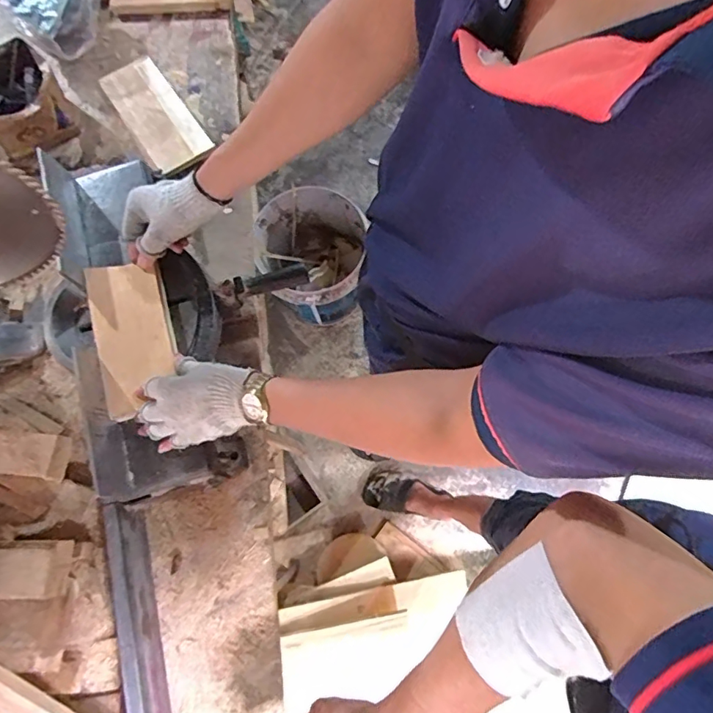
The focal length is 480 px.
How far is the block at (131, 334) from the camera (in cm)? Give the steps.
Endpoints: (107, 266), (135, 416)
Real size ≈ 19.0 cm
Size in pixels = √((135 − 107)² + (416 − 266)²) = 153 px
Depth = focal length × real size / size in pixels = 480 × 19.0 / 153 = 59.6 cm
